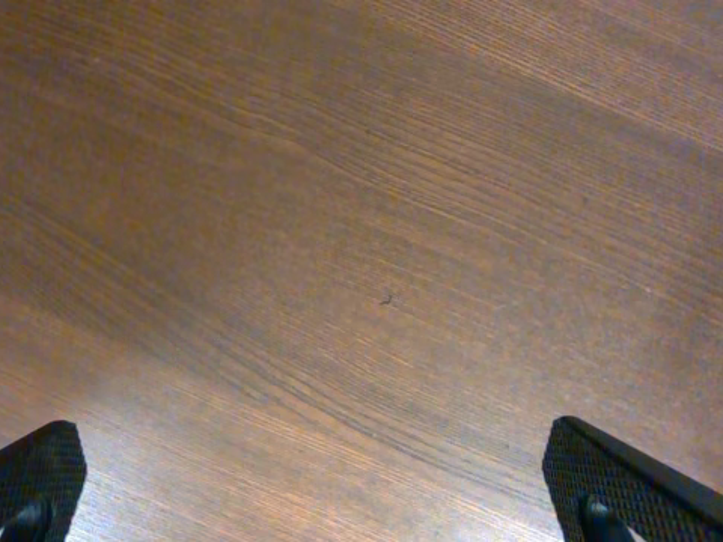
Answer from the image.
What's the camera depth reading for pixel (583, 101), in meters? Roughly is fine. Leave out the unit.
0.34
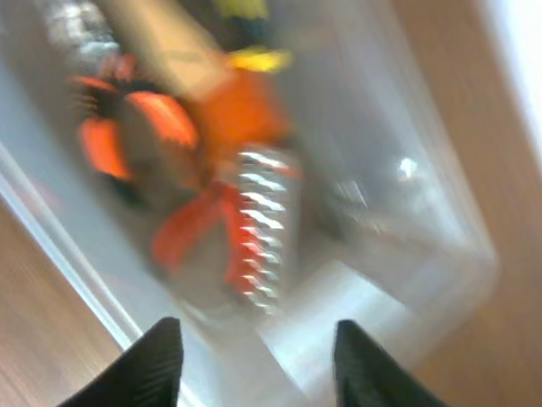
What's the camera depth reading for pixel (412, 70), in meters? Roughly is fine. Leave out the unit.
0.31
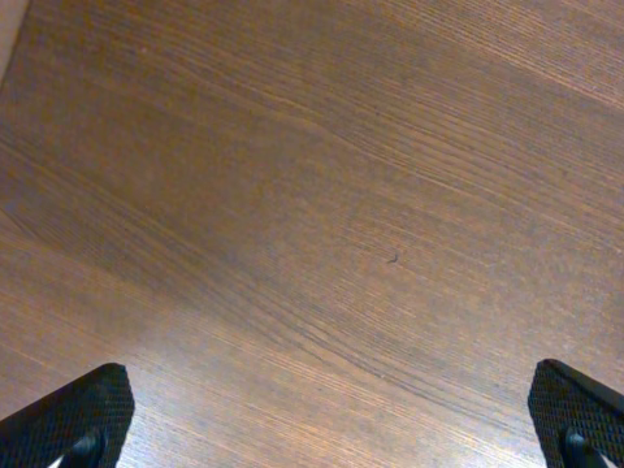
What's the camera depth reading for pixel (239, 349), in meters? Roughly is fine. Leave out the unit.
0.35
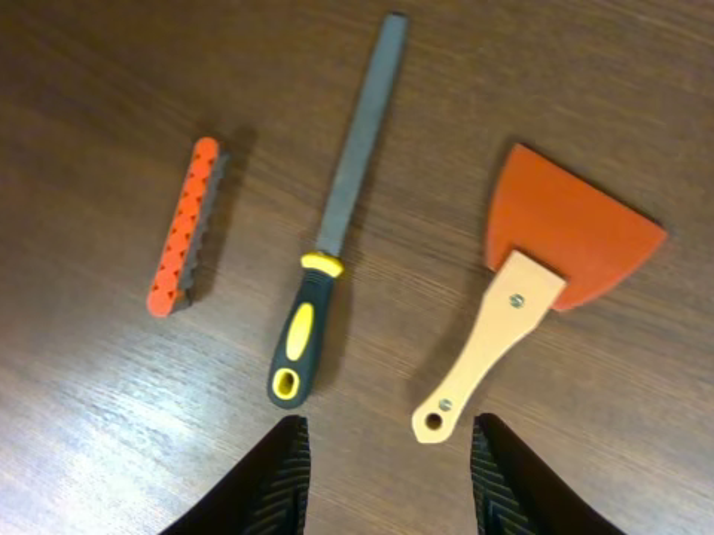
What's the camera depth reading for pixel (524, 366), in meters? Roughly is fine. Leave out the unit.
0.29
